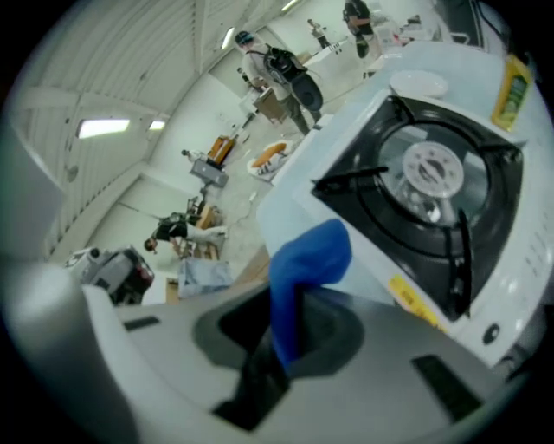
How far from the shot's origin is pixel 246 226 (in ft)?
7.28

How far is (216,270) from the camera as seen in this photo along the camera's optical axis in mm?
1924

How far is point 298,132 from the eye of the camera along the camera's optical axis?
2173 millimetres

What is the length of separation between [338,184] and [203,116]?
608.0 centimetres

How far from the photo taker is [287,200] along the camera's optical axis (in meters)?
0.31

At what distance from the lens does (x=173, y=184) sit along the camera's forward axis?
440.4 cm

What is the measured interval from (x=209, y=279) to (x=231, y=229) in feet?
3.55

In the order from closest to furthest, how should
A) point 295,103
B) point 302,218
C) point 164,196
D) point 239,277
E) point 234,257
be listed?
point 302,218
point 295,103
point 239,277
point 234,257
point 164,196

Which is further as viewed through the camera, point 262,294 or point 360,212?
point 360,212

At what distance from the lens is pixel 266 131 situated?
10.218 feet

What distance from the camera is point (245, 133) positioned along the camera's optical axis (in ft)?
12.80

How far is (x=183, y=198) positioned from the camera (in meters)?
4.12

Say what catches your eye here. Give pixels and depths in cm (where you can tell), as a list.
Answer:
- cloth [312,257]: 8.1 cm
- stove [424,173]

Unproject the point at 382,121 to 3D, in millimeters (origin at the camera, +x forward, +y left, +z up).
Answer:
(120, -132, 125)

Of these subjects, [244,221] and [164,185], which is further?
[164,185]

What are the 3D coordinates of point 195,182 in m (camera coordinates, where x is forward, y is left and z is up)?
(4.905, 3.711, 1.519)

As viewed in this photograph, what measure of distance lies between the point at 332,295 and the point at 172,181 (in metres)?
6.42

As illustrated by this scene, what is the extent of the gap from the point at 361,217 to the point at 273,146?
2.07 m
